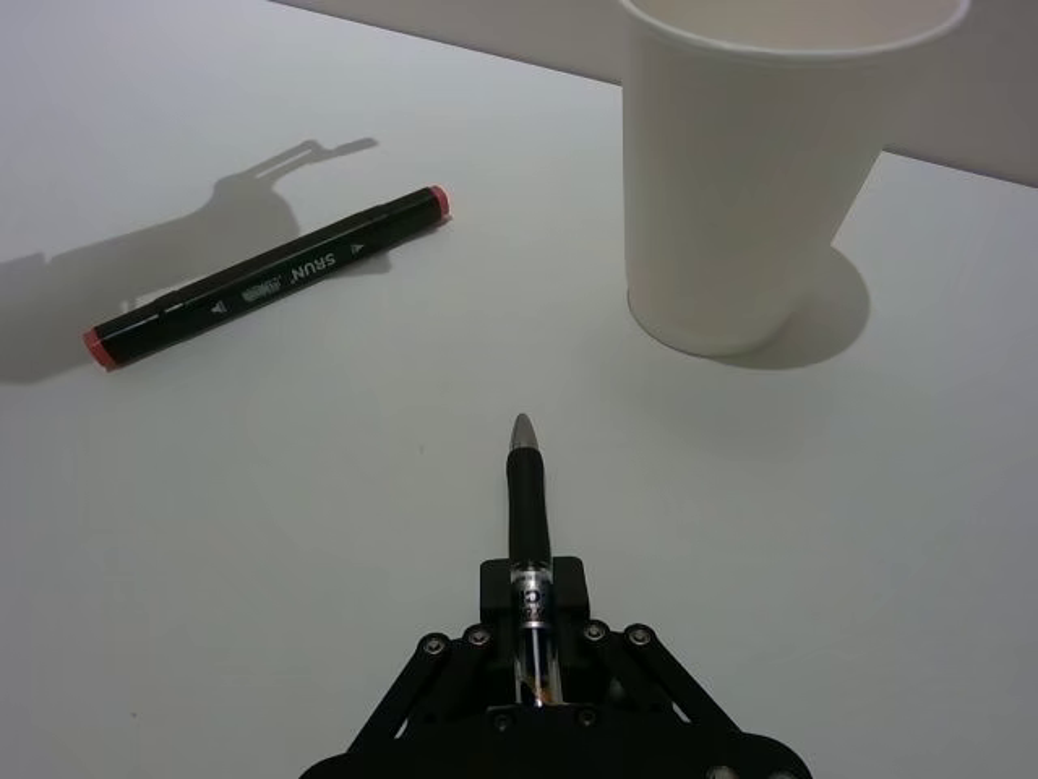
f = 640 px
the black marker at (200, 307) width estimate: 1.8 cm
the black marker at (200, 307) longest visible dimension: 15.6 cm
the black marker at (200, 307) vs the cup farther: the black marker
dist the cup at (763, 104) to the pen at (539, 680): 14.7 cm
